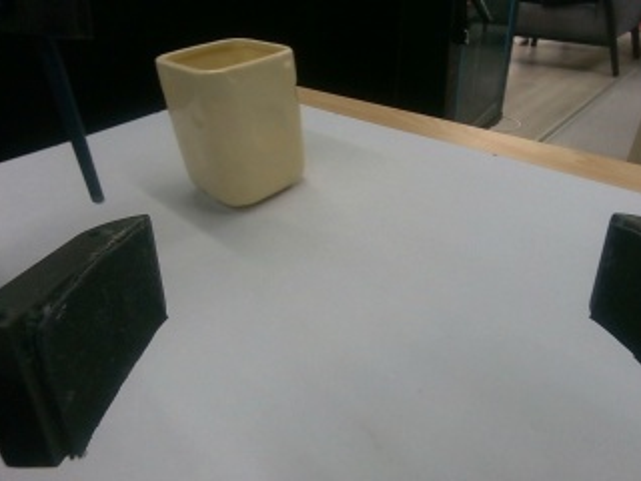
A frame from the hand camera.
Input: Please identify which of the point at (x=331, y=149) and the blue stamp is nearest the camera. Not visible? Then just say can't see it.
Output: can't see it
